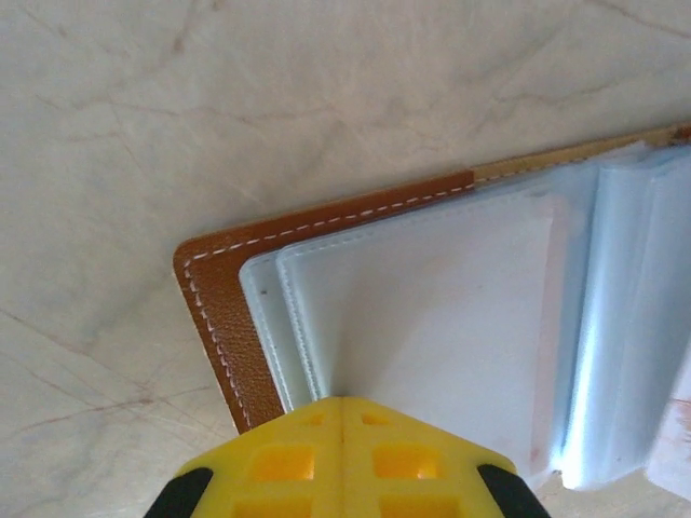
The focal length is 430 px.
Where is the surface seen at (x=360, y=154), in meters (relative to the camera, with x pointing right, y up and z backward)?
(0.004, 0.019, -0.077)

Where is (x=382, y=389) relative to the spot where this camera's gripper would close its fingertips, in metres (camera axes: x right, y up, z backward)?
(0.009, 0.007, -0.001)

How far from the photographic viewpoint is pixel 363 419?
8.0cm

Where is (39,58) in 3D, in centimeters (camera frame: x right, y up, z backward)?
(-4.3, 2.9, -6.0)

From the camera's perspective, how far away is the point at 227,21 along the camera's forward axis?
6.3cm

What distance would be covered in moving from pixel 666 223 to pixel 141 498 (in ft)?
0.447

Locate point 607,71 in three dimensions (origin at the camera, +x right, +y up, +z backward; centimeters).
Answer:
(5.1, 3.6, -8.0)

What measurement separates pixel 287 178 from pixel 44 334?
0.179ft

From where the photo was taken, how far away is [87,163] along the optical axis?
0.067 metres

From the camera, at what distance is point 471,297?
0.089m

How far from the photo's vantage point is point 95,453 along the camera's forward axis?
0.095m

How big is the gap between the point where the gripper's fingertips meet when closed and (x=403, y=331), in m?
0.024

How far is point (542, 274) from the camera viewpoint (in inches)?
3.61

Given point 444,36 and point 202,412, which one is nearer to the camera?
point 444,36

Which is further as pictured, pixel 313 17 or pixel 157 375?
pixel 157 375

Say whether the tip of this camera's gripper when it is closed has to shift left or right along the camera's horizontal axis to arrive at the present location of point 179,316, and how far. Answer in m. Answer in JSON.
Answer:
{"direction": "left", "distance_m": 0.032}

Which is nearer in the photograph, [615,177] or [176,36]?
[176,36]

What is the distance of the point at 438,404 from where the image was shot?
99 mm

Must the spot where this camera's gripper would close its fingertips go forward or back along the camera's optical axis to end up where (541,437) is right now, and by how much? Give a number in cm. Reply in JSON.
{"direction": "forward", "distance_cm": 2.2}

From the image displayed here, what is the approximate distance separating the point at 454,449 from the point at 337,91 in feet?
0.203

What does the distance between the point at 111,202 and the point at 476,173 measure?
0.219 feet

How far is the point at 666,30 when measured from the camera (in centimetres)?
7.9

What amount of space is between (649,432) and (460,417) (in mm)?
64

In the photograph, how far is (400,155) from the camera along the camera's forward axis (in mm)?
79

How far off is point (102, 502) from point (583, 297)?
0.125 m
